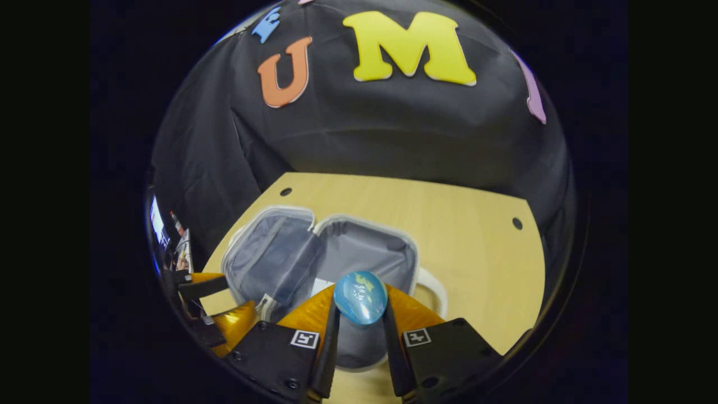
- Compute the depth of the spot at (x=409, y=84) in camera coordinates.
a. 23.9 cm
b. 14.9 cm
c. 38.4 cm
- c
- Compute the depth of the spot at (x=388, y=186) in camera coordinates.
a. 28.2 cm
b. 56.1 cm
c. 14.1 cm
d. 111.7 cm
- b
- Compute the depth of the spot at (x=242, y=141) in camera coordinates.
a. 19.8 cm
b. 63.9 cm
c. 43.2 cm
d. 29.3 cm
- b
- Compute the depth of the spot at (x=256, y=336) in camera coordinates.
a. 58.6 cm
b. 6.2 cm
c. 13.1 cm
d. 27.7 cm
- b
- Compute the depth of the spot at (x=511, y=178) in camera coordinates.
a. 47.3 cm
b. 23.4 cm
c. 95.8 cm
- a
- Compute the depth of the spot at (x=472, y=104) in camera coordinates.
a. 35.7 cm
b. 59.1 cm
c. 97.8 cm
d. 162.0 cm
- a
